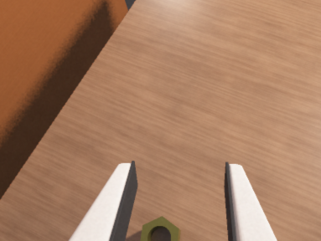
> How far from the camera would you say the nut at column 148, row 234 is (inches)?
13.3 in
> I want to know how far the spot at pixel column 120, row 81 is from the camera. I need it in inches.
17.4 in
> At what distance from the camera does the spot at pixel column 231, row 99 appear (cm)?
40.6 cm
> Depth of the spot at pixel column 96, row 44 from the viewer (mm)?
1017 mm
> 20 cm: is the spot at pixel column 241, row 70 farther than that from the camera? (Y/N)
Y
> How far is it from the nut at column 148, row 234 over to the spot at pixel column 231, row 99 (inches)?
7.5 in
